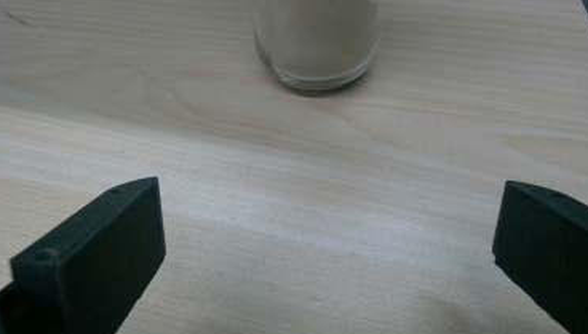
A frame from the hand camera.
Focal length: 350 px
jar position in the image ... (x=315, y=29)
